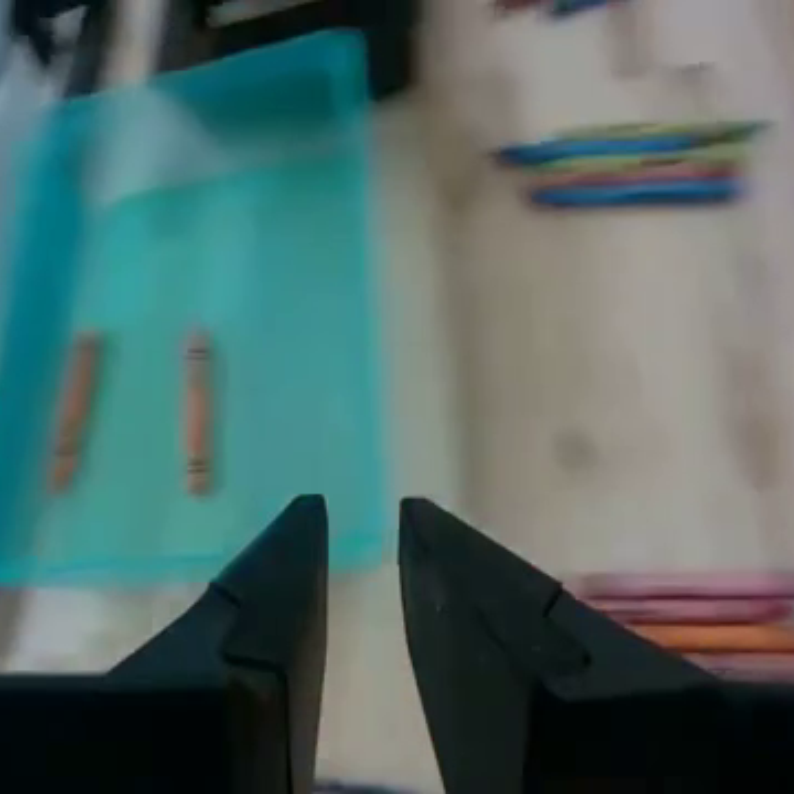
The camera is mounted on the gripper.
Does reaching the pink crayon near <781, 585> mean moving the hand left or right?
From what I can see, right.
Along the gripper's pointing direction, would the pink crayon near <781, 585> lie beyond a 180mm advance? (Y/N)
N
Per the end effector's camera, does it need to go up or down to point at the pink crayon near <781, 585>?
Down.
